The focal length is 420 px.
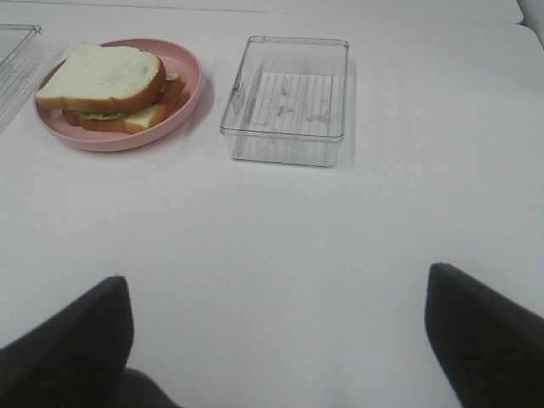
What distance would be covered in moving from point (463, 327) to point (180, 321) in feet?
0.988

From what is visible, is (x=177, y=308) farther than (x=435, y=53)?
No

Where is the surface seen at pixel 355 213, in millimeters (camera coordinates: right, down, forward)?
(84, 25, 429)

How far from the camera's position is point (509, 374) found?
0.274 feet

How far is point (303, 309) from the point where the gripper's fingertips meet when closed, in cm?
25.7

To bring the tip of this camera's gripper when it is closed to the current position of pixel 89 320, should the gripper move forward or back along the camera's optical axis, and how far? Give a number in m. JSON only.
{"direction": "back", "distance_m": 0.026}

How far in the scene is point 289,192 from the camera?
0.451m

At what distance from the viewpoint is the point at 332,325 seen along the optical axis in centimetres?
35.5

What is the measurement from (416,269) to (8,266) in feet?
1.245

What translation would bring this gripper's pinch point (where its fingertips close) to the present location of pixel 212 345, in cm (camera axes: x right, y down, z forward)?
(-4.9, 9.7, 22.8)

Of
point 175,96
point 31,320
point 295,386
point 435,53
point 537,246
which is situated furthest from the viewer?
point 435,53

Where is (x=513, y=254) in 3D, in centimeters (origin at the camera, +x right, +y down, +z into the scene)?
(22.2, 6.0, 39.4)

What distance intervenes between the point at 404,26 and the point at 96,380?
0.668 m

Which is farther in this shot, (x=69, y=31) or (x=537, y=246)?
(x=69, y=31)

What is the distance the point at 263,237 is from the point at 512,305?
1.076 ft

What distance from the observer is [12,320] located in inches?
14.53

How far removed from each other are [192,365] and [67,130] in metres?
0.328

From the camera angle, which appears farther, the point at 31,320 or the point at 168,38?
the point at 168,38

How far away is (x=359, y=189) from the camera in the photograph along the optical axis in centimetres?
45.0

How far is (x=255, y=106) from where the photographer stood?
54.2 cm

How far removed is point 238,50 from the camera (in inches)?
24.58

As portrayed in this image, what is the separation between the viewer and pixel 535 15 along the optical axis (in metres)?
0.631

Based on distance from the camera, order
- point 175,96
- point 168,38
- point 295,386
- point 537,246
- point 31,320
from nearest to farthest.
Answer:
point 295,386, point 31,320, point 537,246, point 175,96, point 168,38

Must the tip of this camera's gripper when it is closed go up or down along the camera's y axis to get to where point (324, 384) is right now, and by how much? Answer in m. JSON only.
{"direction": "down", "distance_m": 0.118}

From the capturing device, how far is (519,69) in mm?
573

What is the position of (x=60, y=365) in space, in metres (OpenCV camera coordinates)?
(-0.041, 0.034, 0.083)

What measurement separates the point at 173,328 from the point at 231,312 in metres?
0.050
